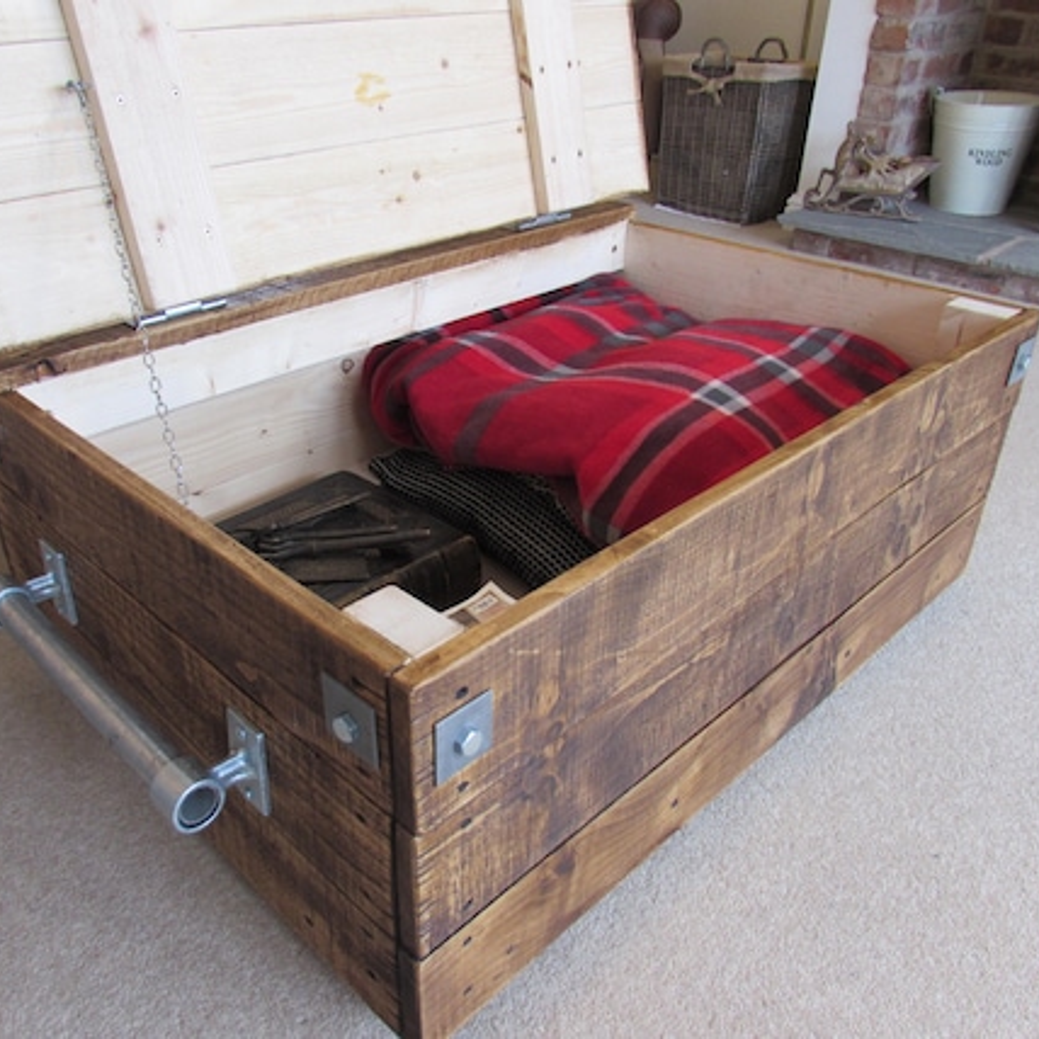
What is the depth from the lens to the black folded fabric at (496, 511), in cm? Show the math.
Edge pixels: (400, 449), (570, 569)
True size across the line of sight ≈ 22.5 cm
Size in pixels = √((570 − 400)² + (569 − 449)²) = 208 px
Focal length ≈ 980 px
Distance = focal length × true size ÷ size in pixels = 980 × 22.5 ÷ 208 = 106.0 cm
